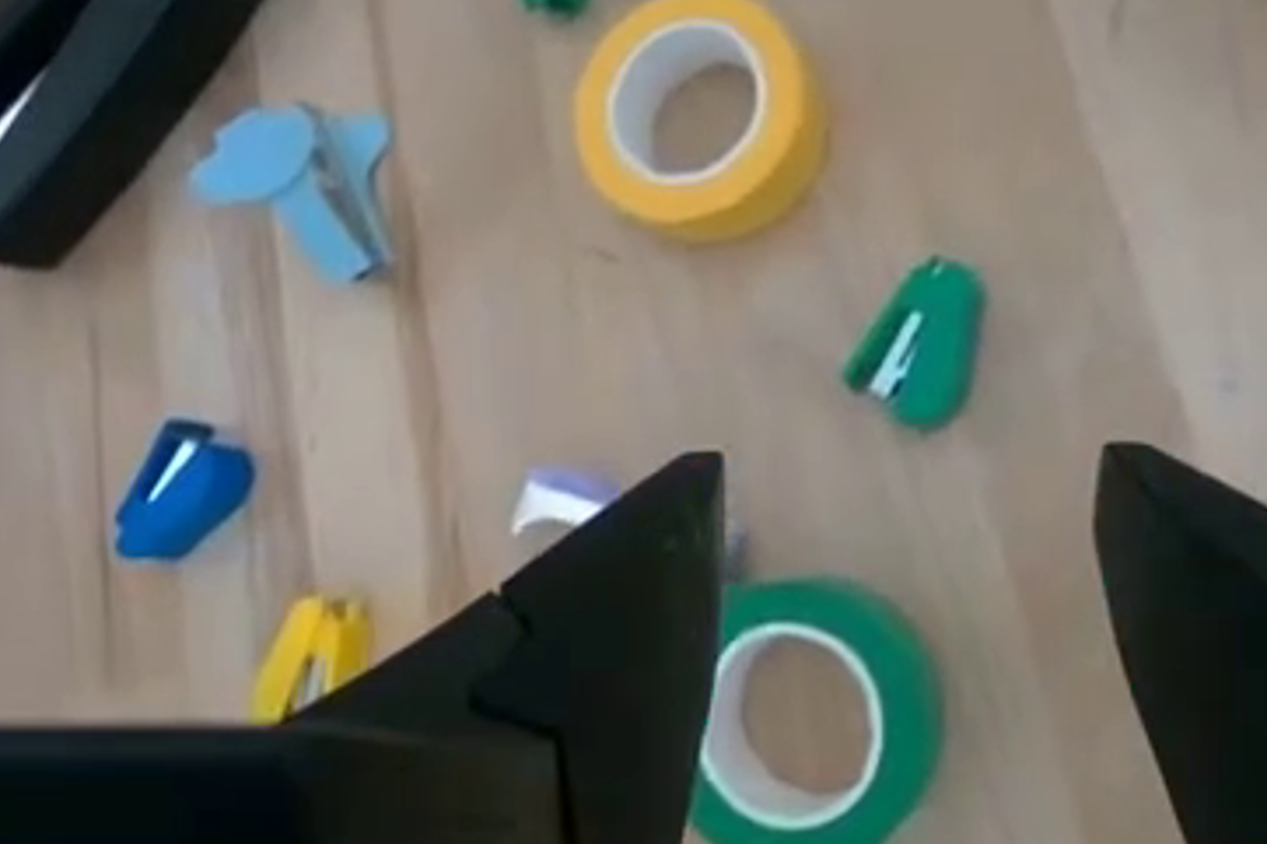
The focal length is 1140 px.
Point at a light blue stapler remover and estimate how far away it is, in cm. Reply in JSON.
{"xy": [313, 187], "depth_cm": 30.1}
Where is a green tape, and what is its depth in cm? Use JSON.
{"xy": [813, 716], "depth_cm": 26.7}
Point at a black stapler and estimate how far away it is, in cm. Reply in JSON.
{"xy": [99, 26], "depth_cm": 33.6}
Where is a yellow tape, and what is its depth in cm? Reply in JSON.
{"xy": [698, 110], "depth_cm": 30.6}
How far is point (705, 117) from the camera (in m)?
0.305
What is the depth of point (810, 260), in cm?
29.0
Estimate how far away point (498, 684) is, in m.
0.062
